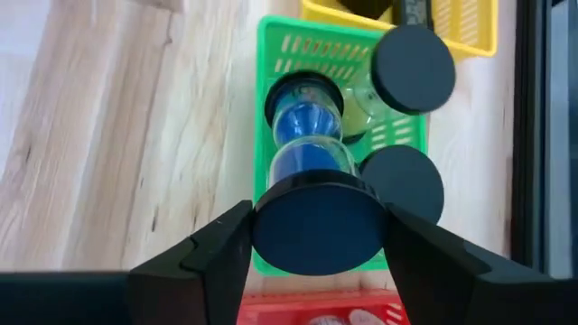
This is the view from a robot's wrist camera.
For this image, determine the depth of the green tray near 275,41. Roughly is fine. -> Around 19 centimeters.
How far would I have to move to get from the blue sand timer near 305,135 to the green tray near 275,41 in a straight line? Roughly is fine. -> About 9 centimeters apart.
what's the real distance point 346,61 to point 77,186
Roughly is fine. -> Roughly 20 centimeters in a straight line.
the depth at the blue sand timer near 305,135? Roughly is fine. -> 13 centimeters, roughly.
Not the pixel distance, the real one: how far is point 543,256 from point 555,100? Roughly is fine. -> That's roughly 15 centimeters.
